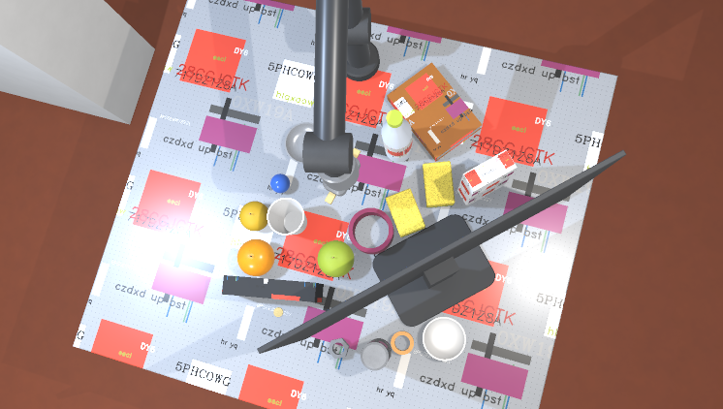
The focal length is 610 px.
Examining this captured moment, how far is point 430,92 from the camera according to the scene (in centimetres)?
133.1

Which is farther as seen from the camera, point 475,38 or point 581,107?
point 475,38

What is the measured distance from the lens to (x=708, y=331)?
1804 mm

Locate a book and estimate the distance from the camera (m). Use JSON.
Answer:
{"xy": [434, 111], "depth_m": 1.324}

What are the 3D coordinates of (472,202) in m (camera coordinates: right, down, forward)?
(0.234, -0.005, 1.294)

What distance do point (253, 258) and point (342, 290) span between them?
0.20 meters

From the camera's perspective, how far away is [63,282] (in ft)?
6.61

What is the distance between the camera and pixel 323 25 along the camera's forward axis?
0.96 meters

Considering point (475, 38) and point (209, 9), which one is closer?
point (209, 9)

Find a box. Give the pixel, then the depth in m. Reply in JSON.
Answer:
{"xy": [272, 289], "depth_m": 1.231}

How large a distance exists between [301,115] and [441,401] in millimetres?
686

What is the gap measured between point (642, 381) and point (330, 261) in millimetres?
1112

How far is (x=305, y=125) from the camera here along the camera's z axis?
4.467ft

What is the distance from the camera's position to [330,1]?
94.9 cm

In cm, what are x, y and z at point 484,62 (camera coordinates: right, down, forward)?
(27.1, -31.4, 136.3)

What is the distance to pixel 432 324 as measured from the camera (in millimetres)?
1266

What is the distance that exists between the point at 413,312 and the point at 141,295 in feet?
1.97

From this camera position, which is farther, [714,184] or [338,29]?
[714,184]

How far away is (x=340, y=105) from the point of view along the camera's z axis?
0.98m

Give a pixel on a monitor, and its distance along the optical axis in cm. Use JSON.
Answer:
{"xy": [425, 241], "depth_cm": 130.2}
